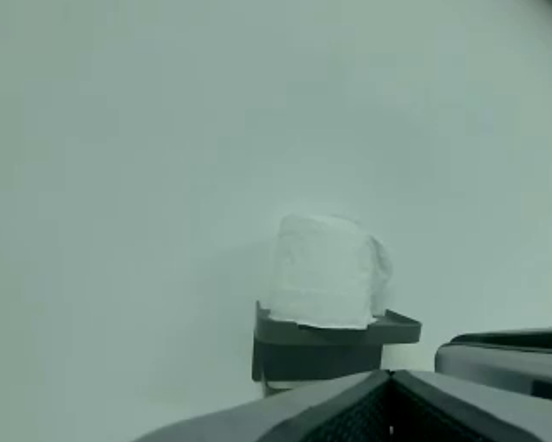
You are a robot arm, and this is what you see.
Work out how far the roll at column 325, row 271 is from the camera's viewpoint. Answer: 8.5 inches
From where this photo was taken, how far away is the spot at pixel column 373, row 90? Answer: 14.1 inches
Let me check the distance from the spot at pixel column 373, row 90 to the roll at column 325, row 271. Answer: 11.7 inches
Distance of the spot at pixel column 268, row 244 from the lens? Answer: 12.4 inches
Answer this for the image: the spot at pixel column 188, row 157 closer to the camera than the spot at pixel column 454, row 425? Answer: Nope
At what distance from the camera does the spot at pixel column 152, row 142 appear? Answer: 12.6 inches
Can you tell me whether the spot at pixel column 250, row 111 or the spot at pixel column 480, row 23 is closer to the camera? Answer: The spot at pixel column 250, row 111
